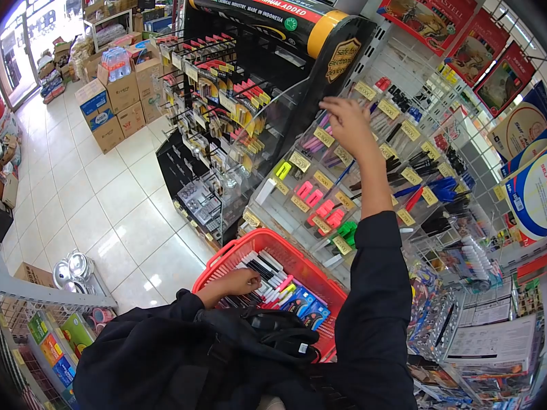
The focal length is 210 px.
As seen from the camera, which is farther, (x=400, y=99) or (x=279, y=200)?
(x=279, y=200)

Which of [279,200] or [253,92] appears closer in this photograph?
[253,92]

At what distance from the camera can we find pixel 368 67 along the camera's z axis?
427 millimetres

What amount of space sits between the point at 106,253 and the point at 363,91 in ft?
5.924

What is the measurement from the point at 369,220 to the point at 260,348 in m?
0.288

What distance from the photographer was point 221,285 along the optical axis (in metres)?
0.477

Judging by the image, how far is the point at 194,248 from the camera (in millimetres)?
1399

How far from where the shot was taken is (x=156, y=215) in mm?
1407

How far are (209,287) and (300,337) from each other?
0.805ft

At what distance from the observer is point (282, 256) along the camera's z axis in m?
0.659

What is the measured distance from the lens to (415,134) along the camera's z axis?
401 mm

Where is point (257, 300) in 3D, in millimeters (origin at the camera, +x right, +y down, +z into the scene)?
(-50, 286, 585)

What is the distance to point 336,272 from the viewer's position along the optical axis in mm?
594

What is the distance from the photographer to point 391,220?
1.089 feet

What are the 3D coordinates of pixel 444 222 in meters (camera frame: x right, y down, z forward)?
(0.440, 0.045, 0.409)

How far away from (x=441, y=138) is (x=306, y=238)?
0.477m

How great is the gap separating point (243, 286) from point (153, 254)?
109.8 cm

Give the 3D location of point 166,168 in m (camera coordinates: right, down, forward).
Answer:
(-0.578, -0.195, 1.029)

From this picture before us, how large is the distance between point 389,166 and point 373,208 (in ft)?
0.604

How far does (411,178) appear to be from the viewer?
0.423 metres
